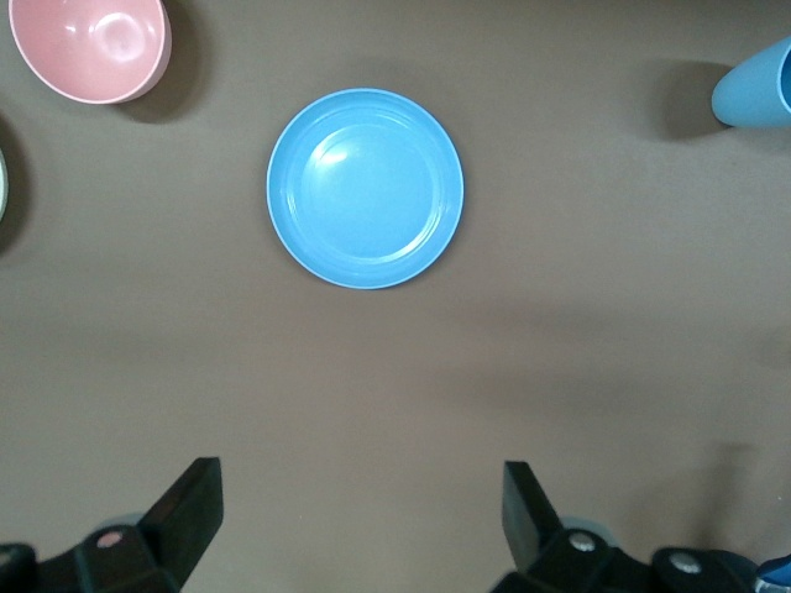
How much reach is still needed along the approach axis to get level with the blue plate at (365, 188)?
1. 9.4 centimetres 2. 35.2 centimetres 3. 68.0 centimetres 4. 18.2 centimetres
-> 2.
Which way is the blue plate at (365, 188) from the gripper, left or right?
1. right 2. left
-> 2.
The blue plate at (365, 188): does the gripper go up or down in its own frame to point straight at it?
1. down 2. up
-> 2.
